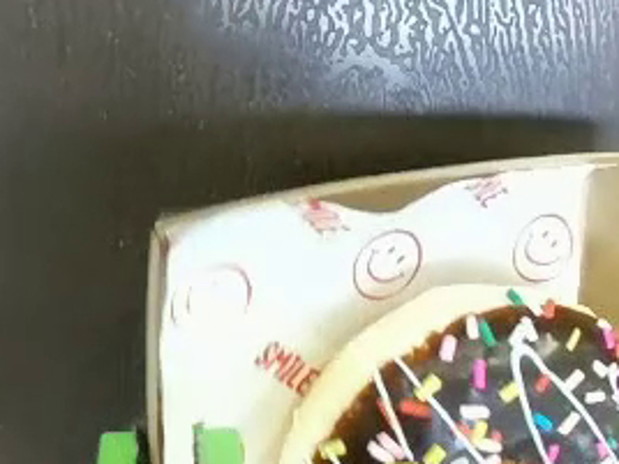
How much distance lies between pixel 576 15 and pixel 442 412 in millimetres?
101

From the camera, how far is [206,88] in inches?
7.48

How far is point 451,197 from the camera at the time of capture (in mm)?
189

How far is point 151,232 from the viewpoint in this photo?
200mm

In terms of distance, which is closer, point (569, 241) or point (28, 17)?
point (28, 17)

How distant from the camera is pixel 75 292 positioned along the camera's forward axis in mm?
201

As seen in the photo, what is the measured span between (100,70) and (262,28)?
0.126 ft

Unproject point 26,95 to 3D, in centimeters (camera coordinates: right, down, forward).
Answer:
(-6.5, -3.2, 18.4)

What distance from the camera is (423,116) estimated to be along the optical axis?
0.20 m

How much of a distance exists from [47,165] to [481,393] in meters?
0.11

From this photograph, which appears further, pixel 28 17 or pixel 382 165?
pixel 382 165

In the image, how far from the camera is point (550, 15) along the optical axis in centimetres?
19.5

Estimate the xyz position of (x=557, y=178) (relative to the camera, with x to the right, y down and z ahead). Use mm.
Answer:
(61, -13, 200)

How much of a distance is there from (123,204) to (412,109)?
7.3cm

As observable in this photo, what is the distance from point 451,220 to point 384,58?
41mm

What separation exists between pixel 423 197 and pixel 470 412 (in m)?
0.05

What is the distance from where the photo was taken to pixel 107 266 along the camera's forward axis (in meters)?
0.20

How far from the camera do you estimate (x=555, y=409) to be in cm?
18.2

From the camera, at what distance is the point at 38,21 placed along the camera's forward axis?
0.589 ft

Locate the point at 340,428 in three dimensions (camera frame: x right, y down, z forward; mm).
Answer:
(7, 40, 169)
